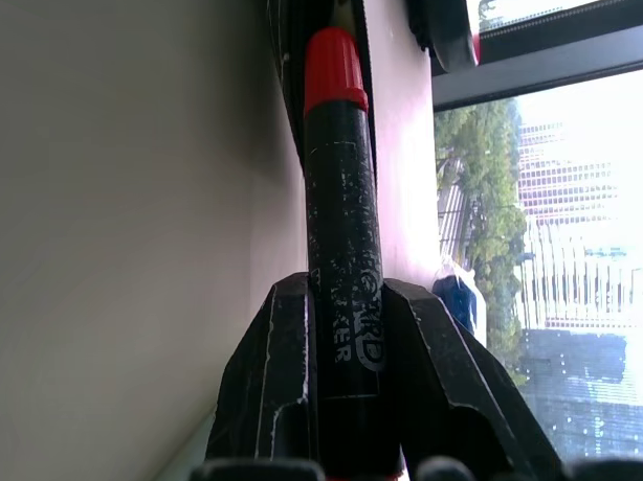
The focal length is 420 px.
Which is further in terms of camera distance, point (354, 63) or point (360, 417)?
point (354, 63)

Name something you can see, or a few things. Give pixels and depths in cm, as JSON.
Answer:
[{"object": "red marker", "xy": [338, 213], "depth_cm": 9.4}]

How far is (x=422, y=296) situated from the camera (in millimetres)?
79

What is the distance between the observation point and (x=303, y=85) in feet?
0.41

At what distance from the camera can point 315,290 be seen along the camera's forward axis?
0.09 meters

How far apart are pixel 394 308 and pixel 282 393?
0.03 meters

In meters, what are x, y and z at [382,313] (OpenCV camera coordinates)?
(0.012, 0.015, 0.083)

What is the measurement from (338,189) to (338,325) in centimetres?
3.3

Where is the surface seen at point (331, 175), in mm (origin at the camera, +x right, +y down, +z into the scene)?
(2, -16, 99)

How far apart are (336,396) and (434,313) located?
2.3 cm

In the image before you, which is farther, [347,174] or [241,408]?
[347,174]

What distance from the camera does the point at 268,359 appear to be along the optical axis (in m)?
0.06

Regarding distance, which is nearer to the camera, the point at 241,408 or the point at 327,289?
the point at 241,408

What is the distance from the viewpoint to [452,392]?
0.191ft

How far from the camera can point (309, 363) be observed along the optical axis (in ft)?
0.21

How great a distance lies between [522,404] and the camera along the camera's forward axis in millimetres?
60

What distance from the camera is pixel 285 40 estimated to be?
12.6 centimetres
